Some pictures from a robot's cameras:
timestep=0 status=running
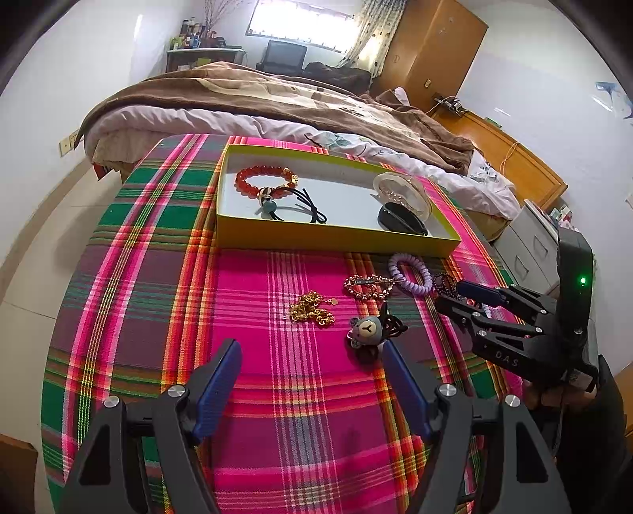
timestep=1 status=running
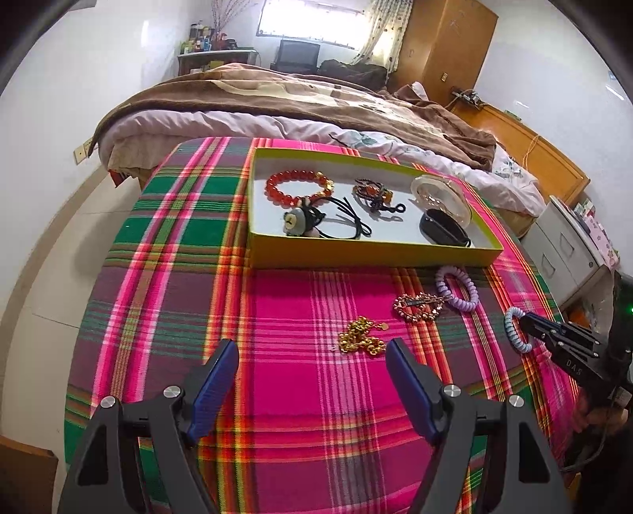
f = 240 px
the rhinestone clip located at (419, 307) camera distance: 18.5 centimetres.
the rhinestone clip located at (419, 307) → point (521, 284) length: 21.6 centimetres.
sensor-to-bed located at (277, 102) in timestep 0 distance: 73.1 centimetres.
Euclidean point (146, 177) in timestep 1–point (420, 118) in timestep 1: 163.9 centimetres.
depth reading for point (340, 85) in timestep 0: 181.6 centimetres.
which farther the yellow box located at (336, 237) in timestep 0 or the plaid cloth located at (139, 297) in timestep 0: The yellow box.
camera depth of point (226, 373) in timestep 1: 9.6 centimetres.
